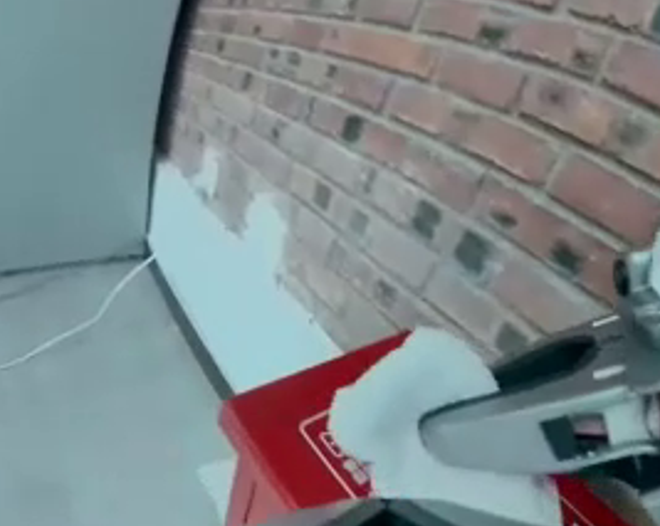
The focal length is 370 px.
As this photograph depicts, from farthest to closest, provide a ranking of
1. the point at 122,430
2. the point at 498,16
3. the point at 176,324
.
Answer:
1. the point at 176,324
2. the point at 122,430
3. the point at 498,16

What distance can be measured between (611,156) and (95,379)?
1.033 meters

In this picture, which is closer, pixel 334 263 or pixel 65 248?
pixel 334 263

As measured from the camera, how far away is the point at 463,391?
15.9 centimetres

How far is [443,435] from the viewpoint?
5.95 inches

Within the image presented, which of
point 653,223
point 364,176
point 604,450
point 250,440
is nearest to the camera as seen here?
point 604,450

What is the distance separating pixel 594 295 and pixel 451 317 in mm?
171

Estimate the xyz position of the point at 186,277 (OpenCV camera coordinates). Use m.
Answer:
(-0.396, 0.035, 1.013)

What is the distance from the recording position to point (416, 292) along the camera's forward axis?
1.540 ft

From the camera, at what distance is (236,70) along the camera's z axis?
0.818 m

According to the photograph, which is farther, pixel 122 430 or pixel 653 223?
pixel 122 430

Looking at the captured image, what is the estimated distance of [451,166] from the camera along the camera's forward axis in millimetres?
420

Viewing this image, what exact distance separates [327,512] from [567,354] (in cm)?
14.5

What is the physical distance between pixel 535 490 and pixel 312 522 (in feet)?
0.421

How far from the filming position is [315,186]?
0.619 metres

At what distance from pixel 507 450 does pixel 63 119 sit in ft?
4.000

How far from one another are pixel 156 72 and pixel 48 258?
646mm

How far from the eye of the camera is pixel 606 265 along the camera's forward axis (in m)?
0.291

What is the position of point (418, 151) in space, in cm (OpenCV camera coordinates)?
(10.8, -14.1, 45.4)

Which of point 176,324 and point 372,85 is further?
point 176,324

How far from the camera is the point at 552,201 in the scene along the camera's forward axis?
330 millimetres

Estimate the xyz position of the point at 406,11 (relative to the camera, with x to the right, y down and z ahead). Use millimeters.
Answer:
(93, -340, 452)

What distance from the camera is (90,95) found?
0.928 metres
